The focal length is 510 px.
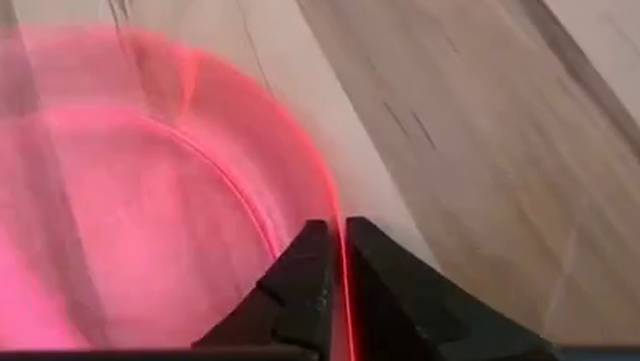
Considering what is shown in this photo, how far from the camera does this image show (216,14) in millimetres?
135

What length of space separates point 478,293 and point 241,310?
51 mm

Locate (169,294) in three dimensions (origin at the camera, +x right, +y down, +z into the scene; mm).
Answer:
(-38, 28, 127)

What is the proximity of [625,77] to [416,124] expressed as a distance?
0.129 ft

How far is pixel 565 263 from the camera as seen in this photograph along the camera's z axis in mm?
94

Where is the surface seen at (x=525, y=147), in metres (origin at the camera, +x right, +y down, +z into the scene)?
(0.040, -0.006, 0.100)

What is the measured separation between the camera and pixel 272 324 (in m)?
0.06

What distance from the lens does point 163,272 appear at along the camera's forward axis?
129 mm

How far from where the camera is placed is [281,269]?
0.268 ft

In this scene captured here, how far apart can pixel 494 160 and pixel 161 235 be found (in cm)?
8.3

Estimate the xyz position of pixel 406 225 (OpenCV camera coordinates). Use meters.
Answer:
(0.018, 0.009, 0.107)

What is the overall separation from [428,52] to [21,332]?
0.13 meters

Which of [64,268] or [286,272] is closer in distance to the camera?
[286,272]

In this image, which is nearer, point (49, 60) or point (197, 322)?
point (197, 322)

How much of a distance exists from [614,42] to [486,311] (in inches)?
2.37

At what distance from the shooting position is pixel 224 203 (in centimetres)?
12.8

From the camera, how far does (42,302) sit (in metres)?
0.14

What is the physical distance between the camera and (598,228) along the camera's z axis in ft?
0.30

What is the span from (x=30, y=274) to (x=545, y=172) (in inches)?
5.32

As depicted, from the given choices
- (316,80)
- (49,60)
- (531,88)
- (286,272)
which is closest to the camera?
(286,272)

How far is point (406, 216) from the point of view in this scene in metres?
0.11

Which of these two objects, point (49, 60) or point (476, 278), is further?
point (49, 60)

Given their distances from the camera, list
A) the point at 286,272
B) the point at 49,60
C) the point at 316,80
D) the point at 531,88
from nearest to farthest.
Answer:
the point at 286,272
the point at 531,88
the point at 316,80
the point at 49,60
